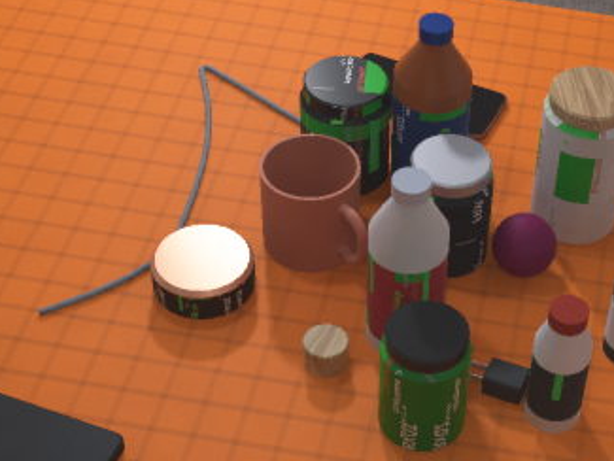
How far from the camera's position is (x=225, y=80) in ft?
4.522

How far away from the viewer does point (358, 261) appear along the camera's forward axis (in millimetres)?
1154

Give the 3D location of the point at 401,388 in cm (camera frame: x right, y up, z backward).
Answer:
(6.9, -11.5, -99.7)

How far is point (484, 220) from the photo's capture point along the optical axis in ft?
3.752

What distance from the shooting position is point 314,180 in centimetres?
122.4

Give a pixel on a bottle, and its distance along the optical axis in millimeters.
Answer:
(429, 89), 1166 millimeters

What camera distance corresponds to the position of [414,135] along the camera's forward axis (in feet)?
3.939

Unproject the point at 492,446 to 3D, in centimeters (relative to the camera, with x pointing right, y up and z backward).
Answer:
(14.3, -16.8, -104.9)

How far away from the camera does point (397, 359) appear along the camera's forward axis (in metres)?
0.984

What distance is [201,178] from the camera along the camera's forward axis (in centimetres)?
127.2

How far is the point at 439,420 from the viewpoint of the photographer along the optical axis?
101.6cm
